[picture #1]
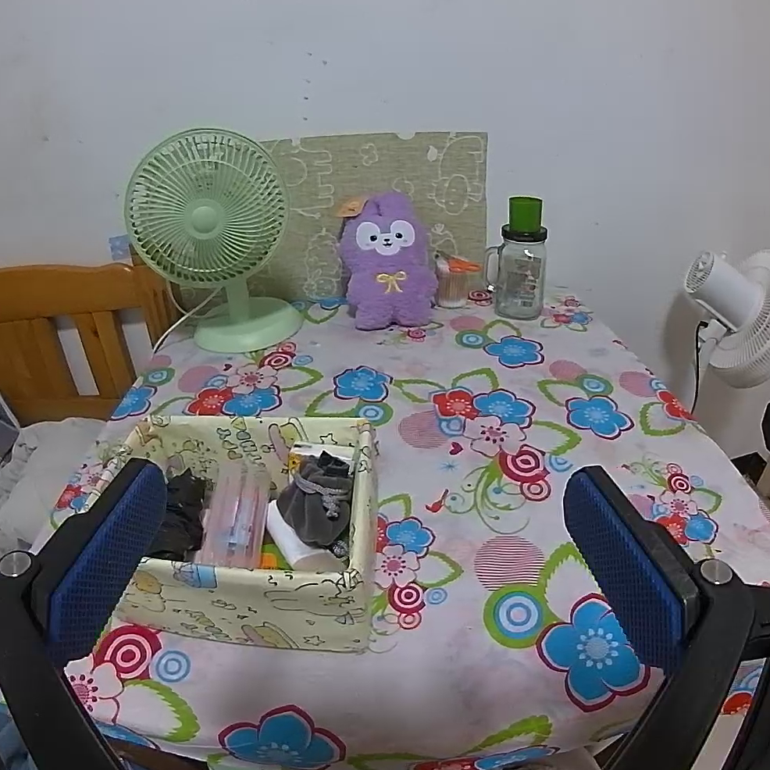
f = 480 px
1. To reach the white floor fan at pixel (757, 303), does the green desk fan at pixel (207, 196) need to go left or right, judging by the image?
right
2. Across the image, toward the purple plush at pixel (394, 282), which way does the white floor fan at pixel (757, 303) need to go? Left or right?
left
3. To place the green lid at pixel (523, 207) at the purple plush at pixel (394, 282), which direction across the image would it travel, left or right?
left
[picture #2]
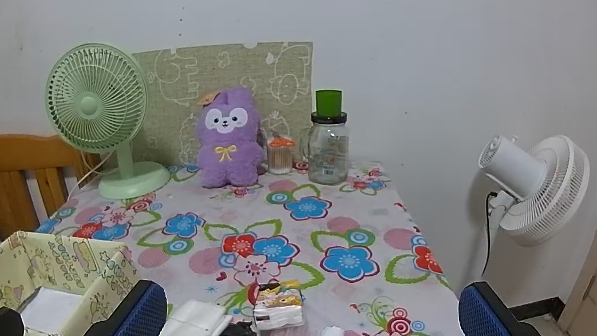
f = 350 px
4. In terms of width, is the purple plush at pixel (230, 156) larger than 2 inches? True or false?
true
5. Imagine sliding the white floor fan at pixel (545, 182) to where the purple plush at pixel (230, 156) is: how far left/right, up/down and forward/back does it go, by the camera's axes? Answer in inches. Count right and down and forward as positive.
(-27.3, -2.0, +0.5)
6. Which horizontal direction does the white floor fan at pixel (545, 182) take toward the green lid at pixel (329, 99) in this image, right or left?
left
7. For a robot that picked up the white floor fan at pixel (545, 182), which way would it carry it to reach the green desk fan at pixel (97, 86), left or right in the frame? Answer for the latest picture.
left
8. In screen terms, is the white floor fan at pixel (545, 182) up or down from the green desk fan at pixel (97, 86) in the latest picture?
down
